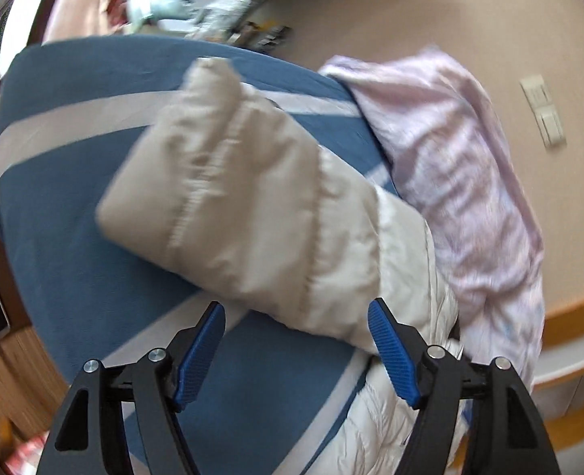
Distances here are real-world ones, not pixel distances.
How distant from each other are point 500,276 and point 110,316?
0.666m

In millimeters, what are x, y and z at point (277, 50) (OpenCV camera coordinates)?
(-56, -660, 695)

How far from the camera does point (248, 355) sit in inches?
5.20

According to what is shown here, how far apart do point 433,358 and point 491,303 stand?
2.141ft

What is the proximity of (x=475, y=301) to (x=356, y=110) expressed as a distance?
19.63 inches

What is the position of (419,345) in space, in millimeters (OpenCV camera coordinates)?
(47, 40, 77)

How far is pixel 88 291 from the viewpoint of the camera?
0.259ft

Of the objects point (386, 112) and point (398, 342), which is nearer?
point (398, 342)

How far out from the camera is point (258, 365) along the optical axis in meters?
0.134

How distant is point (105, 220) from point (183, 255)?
0.124ft

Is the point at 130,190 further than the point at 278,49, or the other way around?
the point at 278,49

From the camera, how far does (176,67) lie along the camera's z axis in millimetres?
141

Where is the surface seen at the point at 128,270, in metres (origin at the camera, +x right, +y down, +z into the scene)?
(-0.076, 0.015, 0.096)

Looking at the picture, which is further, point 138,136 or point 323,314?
point 323,314

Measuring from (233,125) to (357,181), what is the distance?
0.141 metres

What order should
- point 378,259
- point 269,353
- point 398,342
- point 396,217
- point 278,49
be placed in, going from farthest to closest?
1. point 278,49
2. point 396,217
3. point 378,259
4. point 269,353
5. point 398,342

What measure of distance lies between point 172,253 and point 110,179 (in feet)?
0.179

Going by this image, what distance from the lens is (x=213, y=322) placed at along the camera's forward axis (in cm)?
9.5

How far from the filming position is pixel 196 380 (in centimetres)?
7.3

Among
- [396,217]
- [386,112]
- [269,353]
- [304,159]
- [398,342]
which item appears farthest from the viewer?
[386,112]

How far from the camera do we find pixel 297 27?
0.623m

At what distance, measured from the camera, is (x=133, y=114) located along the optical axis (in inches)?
4.43

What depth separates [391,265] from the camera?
0.238m
